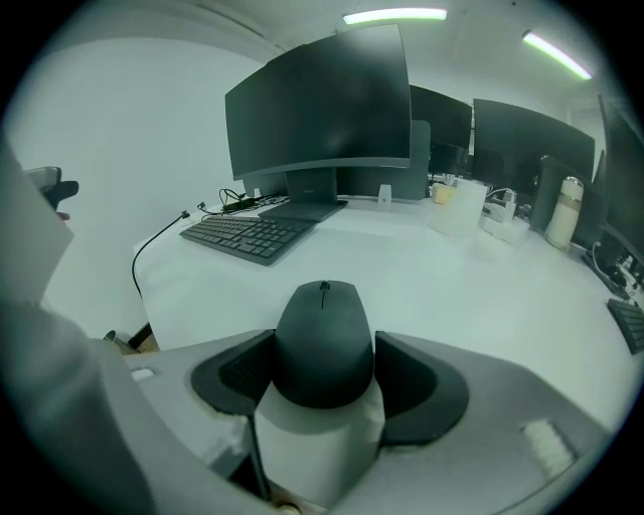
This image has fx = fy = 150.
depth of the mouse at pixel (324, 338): 8.9 cm
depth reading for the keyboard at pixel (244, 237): 25.8 cm
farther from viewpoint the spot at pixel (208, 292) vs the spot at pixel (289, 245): The spot at pixel (289, 245)
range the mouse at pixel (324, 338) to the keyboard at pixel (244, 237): 23.8 cm
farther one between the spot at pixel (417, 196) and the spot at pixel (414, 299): The spot at pixel (417, 196)
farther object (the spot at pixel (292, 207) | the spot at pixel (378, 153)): The spot at pixel (292, 207)
